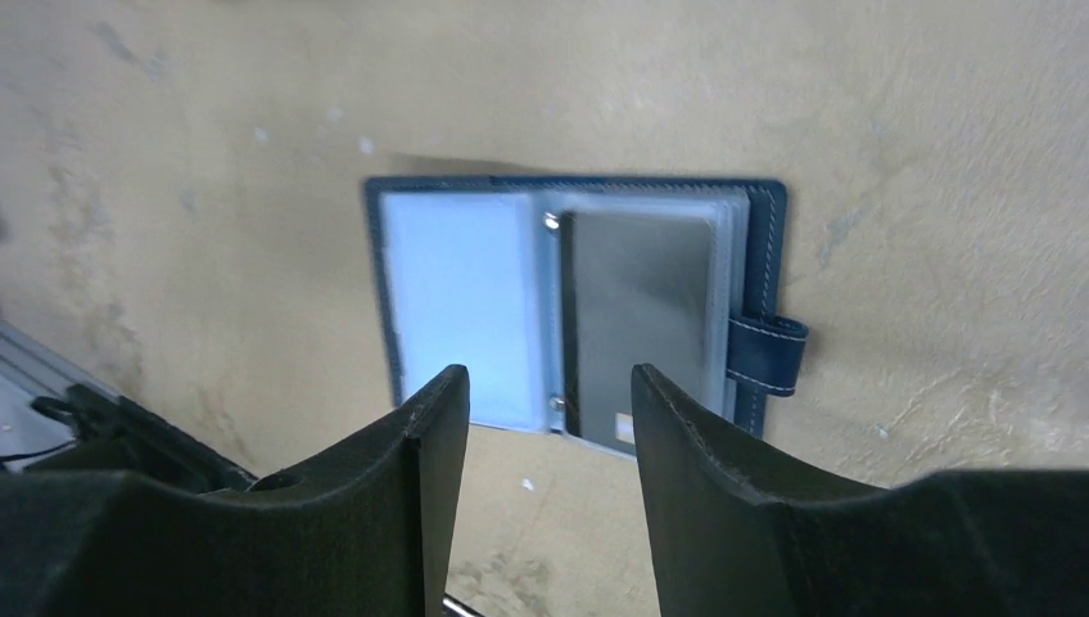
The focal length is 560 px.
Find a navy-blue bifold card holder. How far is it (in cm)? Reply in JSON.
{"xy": [557, 279], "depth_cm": 19.5}
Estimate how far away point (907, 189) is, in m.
0.148
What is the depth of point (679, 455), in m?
0.092
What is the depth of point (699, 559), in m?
0.080
